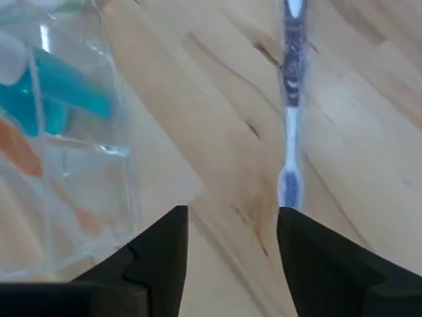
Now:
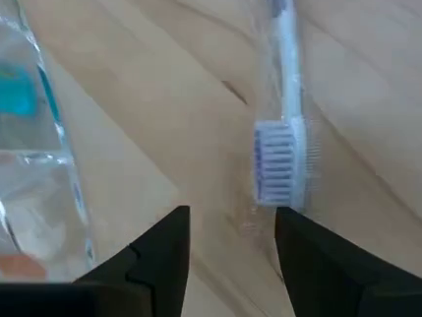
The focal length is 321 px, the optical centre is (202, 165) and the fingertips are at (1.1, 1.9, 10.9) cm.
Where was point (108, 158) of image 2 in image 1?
[159, 158]
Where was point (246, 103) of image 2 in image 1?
[259, 138]
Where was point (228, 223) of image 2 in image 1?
[236, 213]
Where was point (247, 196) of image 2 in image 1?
[251, 197]
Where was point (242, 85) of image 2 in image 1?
[259, 127]
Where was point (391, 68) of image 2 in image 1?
[353, 137]
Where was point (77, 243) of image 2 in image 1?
[126, 214]
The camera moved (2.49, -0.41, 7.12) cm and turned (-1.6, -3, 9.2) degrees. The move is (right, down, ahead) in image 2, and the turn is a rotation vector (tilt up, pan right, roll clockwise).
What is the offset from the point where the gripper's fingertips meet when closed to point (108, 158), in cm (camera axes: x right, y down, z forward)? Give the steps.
Match in image 1: (159, 158)
Lens distortion: small
Corrected for the turn = (159, 158) rotated by (1.6, 3, -9.2) degrees = (175, 155)
Parallax in x = 175 - 108 = 67 px
Pixels from centre = 175 - 202 = -27 px
Depth = (focal length · move right - pixels from centre · move ahead) / parallax = (321 · 2.49 - (-27) · 7.12) / 67 = (799.29 - (-192.24)) / 67 = 991.53 / 67 = 14.8 cm
Right of the camera = (x - centre x) · depth / focal length = (108 - 202) · 14.8 / 321 = -4.3 cm
Down from the camera = (y - centre y) · depth / focal length = (158 - 165) · 14.8 / 321 = -0.3 cm
Offset = (right, down, depth) - fingertips = (-4.3, -0.3, 14.8) - (1.1, 1.9, 10.9) = (-5.4, -2.2, 3.9) cm
Would the fingertips close on that exact spot? no
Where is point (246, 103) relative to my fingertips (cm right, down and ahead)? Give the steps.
Match in image 1: (259, 138)
Lens distortion: small
Corrected for the turn = (259, 138) rotated by (1.6, 3, -9.2) degrees = (271, 118)
Parallax in x = 271 - 246 = 25 px
Pixels from centre = 271 - 202 = 69 px
Depth = (focal length · move right - pixels from centre · move ahead) / parallax = (321 · 2.49 - 69 · 7.12) / 25 = (799.29 - 491.28) / 25 = 308.01 / 25 = 12.3 cm
Right of the camera = (x - centre x) · depth / focal length = (246 - 202) · 12.3 / 321 = 1.7 cm
Down from the camera = (y - centre y) · depth / focal length = (103 - 165) · 12.3 / 321 = -2.4 cm
Offset = (right, down, depth) - fingertips = (1.7, -2.4, 12.3) - (1.1, 1.9, 10.9) = (0.6, -4.3, 1.4) cm
Would the fingertips close on that exact spot? no
